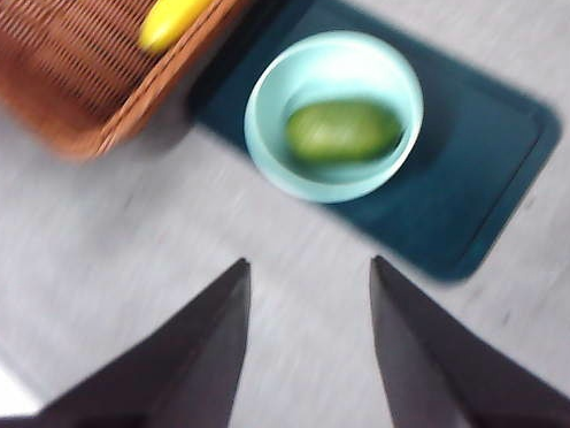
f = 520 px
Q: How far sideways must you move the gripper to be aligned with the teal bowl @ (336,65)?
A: right by 0.8 in
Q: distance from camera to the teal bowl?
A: 15.2 in
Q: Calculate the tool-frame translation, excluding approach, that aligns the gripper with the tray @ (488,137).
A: right by 5.4 in, down by 2.4 in
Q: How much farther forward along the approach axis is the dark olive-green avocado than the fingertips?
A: 9.2 in
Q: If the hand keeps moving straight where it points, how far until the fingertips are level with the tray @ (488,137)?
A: 10.5 in
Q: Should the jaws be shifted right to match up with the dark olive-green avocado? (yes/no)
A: yes
